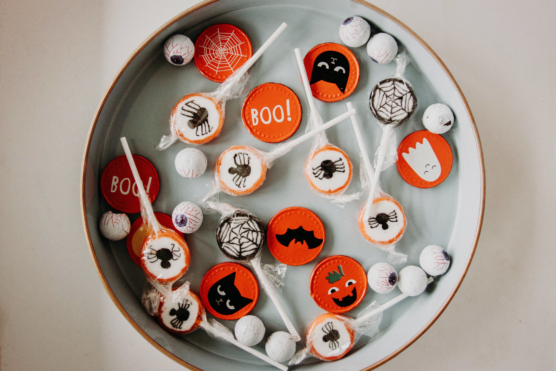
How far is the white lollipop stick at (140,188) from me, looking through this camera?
23.7 centimetres
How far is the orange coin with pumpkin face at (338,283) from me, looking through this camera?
25.1 centimetres
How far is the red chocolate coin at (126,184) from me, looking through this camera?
24.3 centimetres
